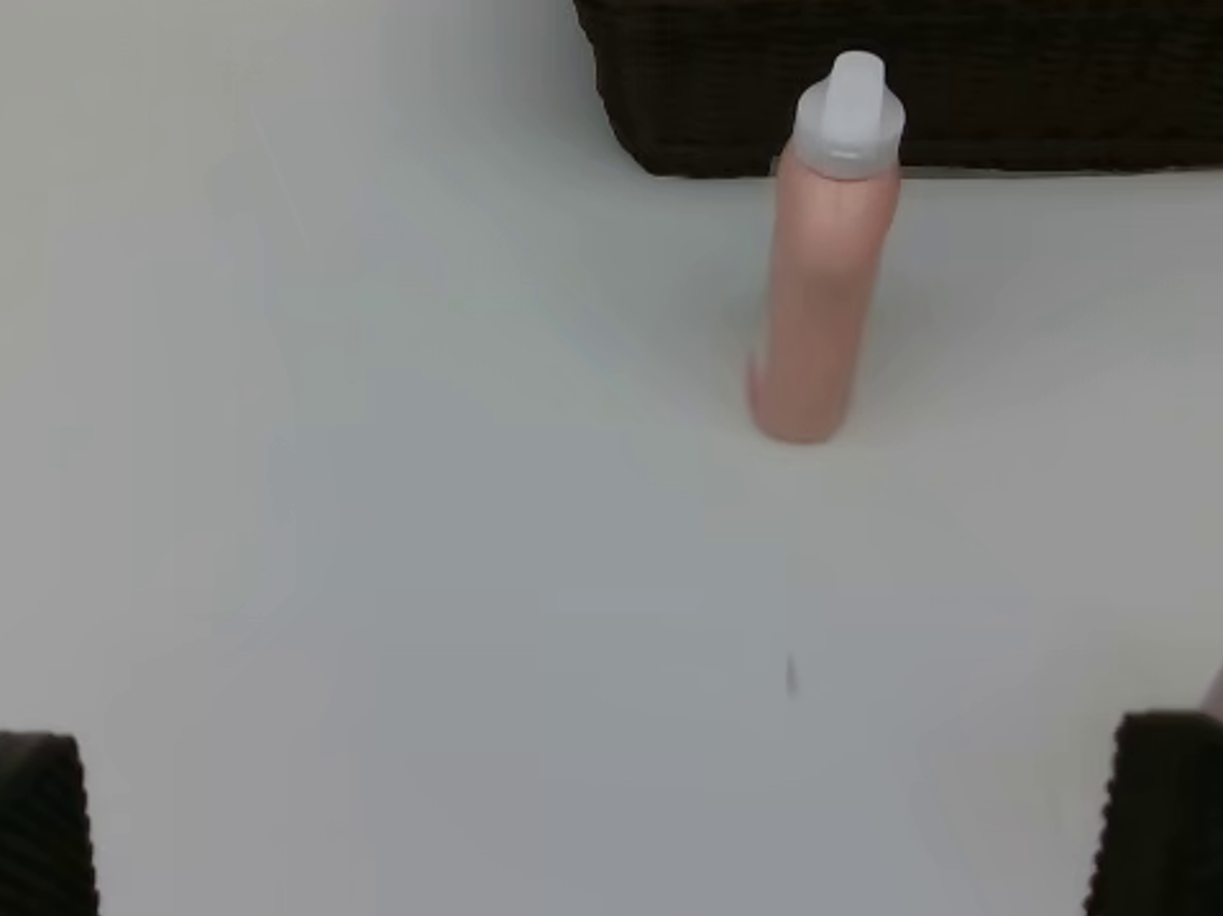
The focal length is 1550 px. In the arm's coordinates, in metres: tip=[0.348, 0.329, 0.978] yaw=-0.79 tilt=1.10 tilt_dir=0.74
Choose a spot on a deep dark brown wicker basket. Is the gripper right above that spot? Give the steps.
Deep dark brown wicker basket: at (950, 55)
Spot straight below the gripper: below the image
Gap right in the image ≈ 0.141 m
Gap up in the image ≈ 0.338 m
Image right, in the arm's axes = (cos(yaw), sin(yaw)) = (cos(-0.79), sin(-0.79)) = (0.704, -0.710)
Image up, in the arm's axes = (-sin(yaw), cos(yaw)) = (0.710, 0.704)
Move = gap right * image right + gap up * image up = 0.141 * (0.704, -0.710) + 0.338 * (0.710, 0.704) = (0.339, 0.138) m
Goal = tip + move = (0.348, 0.329) + (0.339, 0.138) = (0.687, 0.467) m
Length of the move = sqrt(0.339^2 + 0.138^2) = 0.366 m
Lined up (within 0.02 m)? 0.366 >= 0.02, so no
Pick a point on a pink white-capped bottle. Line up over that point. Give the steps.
Pink white-capped bottle: at (827, 259)
Spot straight below the gripper: below the image
Gap right in the image ≈ 0.084 m
Gap up in the image ≈ 0.232 m
Image right, in the arm's axes = (cos(yaw), sin(yaw)) = (cos(-0.79), sin(-0.79)) = (0.704, -0.710)
Image up, in the arm's axes = (-sin(yaw), cos(yaw)) = (0.710, 0.704)
Move = gap right * image right + gap up * image up = 0.084 * (0.704, -0.710) + 0.232 * (0.710, 0.704) = (0.224, 0.104) m
Goal = tip + move = (0.348, 0.329) + (0.224, 0.104) = (0.572, 0.433) m
Length of the move = sqrt(0.224^2 + 0.104^2) = 0.247 m
Already lined up (within 0.02 m)? 0.247 >= 0.02, so no
